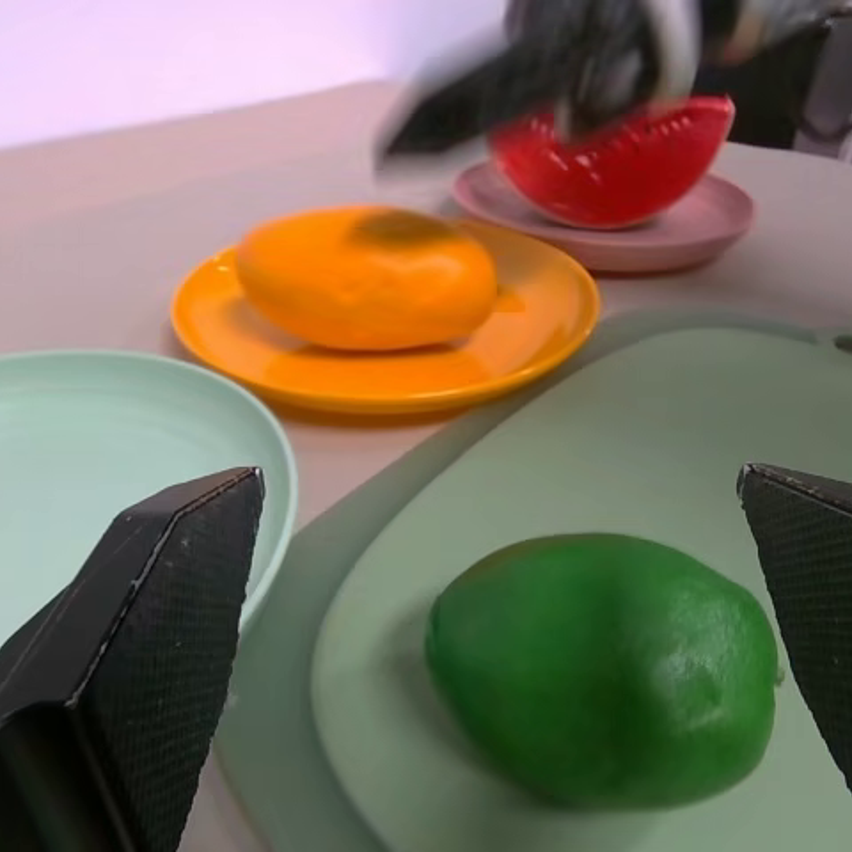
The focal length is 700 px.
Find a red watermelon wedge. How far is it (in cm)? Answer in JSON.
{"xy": [620, 160], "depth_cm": 41.7}
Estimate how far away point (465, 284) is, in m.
0.295
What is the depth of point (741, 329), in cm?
33.4
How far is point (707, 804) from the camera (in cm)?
14.5
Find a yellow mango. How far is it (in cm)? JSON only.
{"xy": [366, 277], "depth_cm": 28.2}
